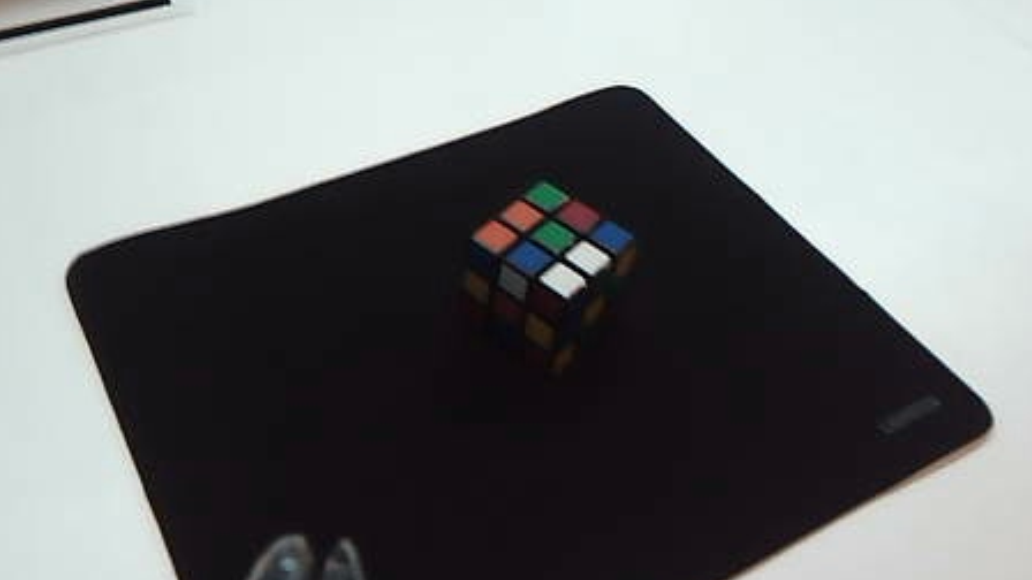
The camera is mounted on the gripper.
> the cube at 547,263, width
Looks like 7.1 cm.
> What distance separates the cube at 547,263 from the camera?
Somewhere near 47.0 cm.
